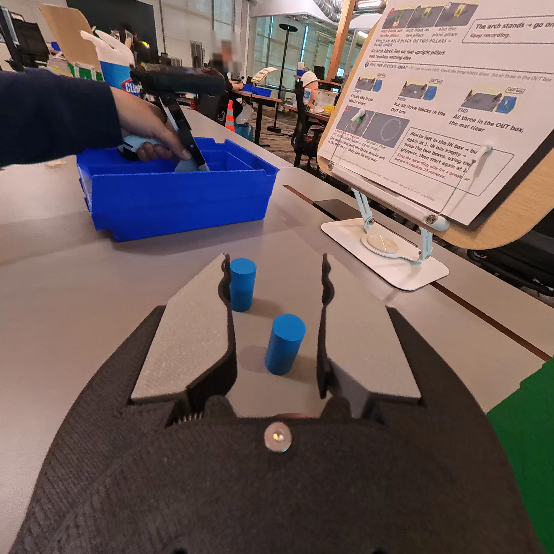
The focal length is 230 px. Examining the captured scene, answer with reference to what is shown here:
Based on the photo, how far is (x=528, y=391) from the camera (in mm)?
193

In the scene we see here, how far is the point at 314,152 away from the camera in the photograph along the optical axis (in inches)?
109.46

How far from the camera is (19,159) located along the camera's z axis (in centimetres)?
27.7

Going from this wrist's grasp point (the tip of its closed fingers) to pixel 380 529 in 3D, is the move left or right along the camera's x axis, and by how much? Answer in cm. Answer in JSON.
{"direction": "right", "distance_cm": 1.7}

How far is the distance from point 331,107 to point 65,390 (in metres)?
3.543

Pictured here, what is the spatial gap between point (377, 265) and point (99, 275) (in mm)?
422

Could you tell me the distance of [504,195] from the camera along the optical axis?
9.77 inches

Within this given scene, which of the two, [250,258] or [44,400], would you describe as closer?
[44,400]

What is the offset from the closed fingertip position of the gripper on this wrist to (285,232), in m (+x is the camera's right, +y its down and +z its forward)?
(0.017, -0.074, 0.308)

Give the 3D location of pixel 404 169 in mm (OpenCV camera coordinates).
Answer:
(176, -148, 322)

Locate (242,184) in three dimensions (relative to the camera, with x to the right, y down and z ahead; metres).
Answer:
(-0.059, -0.157, 0.395)

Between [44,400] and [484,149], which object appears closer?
[44,400]

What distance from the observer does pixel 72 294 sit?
10.39 inches

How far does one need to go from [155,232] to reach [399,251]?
44.6 centimetres

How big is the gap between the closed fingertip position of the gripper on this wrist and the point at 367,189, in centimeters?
26.2

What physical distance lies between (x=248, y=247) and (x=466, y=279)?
412 mm

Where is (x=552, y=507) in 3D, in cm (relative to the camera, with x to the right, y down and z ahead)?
(14.7, 12.3, 12.4)

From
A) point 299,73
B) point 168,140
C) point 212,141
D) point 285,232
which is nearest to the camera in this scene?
point 168,140

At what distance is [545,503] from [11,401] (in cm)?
35.9

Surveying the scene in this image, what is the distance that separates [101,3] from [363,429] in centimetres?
770.1

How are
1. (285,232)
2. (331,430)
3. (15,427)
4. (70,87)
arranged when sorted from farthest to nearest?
(285,232)
(70,87)
(15,427)
(331,430)

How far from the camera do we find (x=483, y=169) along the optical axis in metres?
0.260

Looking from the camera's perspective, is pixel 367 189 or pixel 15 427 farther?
pixel 367 189

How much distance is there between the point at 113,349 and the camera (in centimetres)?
22.3

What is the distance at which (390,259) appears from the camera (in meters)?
0.439

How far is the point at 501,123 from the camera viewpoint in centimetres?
24.9

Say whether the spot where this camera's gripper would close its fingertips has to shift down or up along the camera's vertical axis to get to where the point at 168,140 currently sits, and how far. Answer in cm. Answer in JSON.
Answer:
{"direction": "up", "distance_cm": 20.4}
